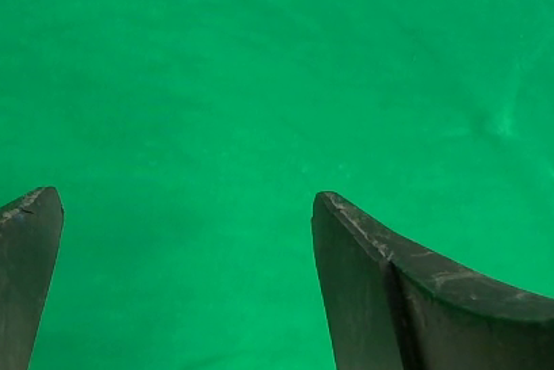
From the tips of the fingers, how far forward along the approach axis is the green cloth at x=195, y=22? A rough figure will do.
About 4in.
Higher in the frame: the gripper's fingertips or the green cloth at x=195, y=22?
The green cloth at x=195, y=22.
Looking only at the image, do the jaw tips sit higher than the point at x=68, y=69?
No.
